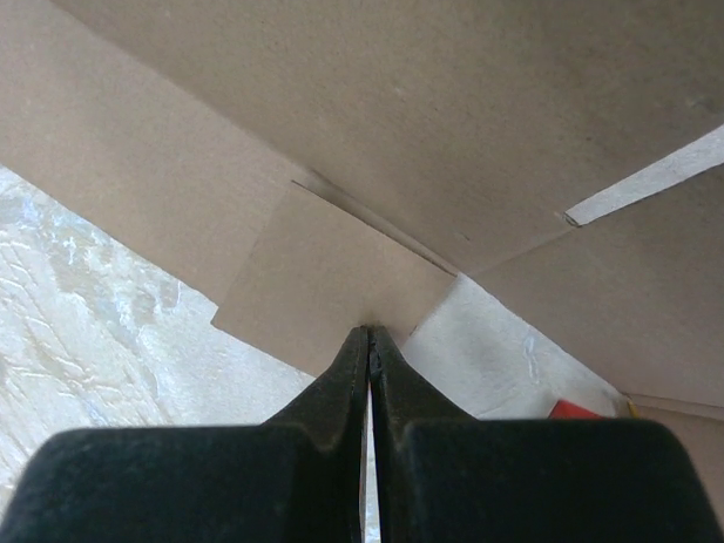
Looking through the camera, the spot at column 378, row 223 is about one hundred fifty millimetres away.
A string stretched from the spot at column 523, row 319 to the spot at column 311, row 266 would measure seventy-two millimetres.
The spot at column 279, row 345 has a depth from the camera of one hundred sixty millimetres.
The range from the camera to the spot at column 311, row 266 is one hundred fifty-three millimetres.
